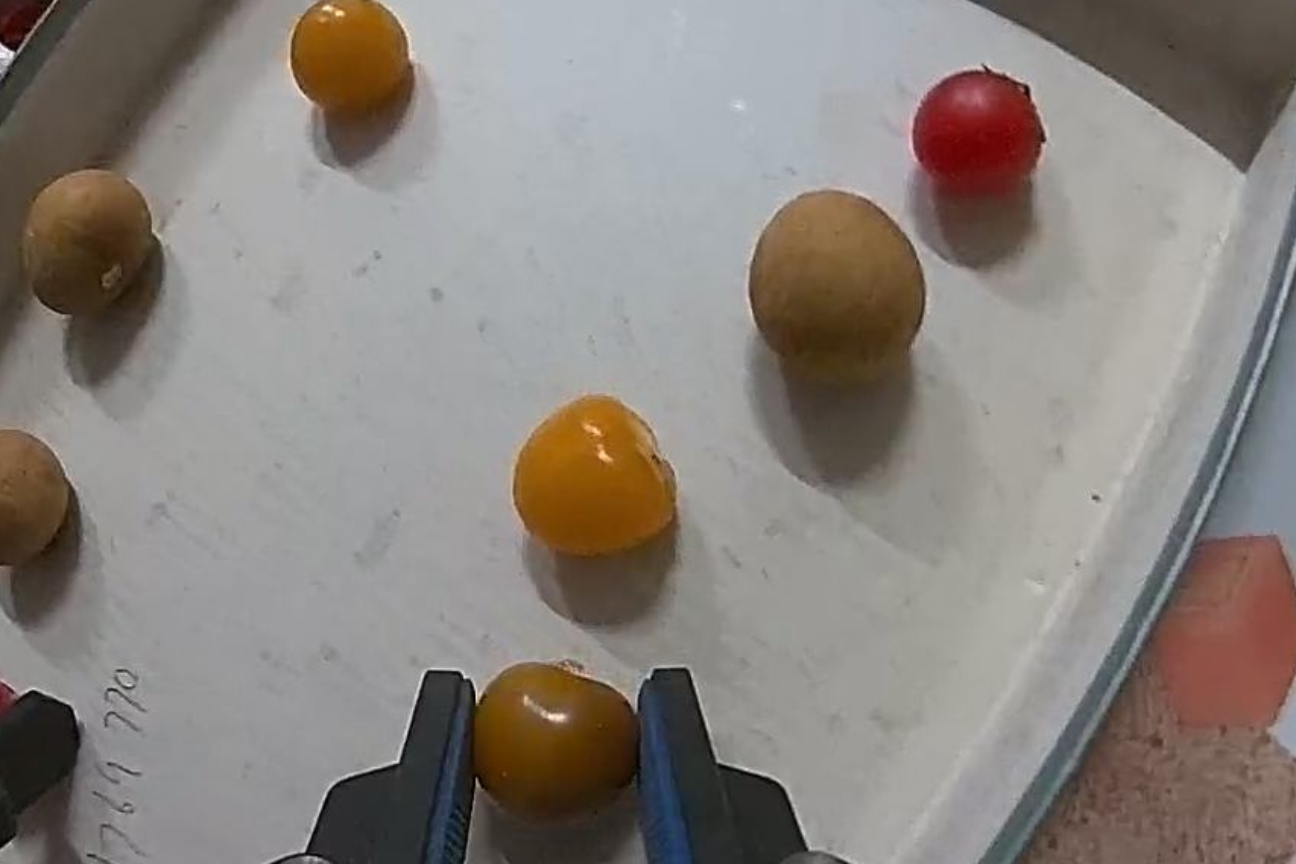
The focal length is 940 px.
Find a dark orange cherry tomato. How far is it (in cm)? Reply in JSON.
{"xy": [555, 738], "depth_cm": 11.2}
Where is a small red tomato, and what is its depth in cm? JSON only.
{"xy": [977, 126], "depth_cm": 11.9}
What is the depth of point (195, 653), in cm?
14.9
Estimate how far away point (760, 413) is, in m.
0.134
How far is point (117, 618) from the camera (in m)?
0.155
